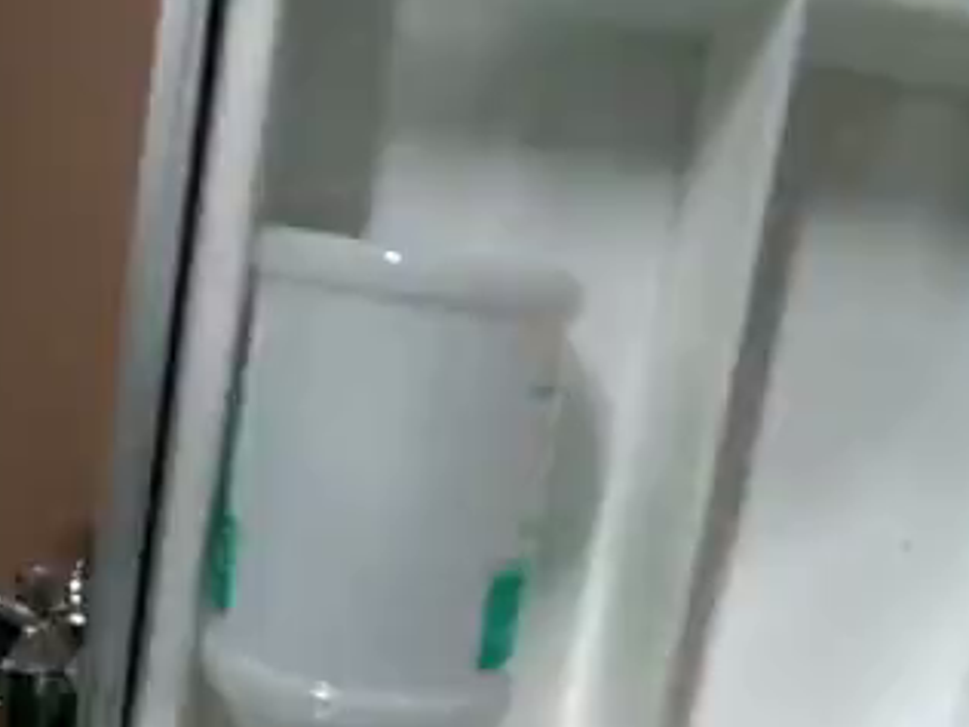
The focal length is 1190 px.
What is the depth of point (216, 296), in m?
0.153
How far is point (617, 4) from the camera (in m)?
0.168
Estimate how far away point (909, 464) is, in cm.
19.6
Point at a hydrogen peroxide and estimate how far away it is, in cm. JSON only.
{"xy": [381, 504], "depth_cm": 15.1}
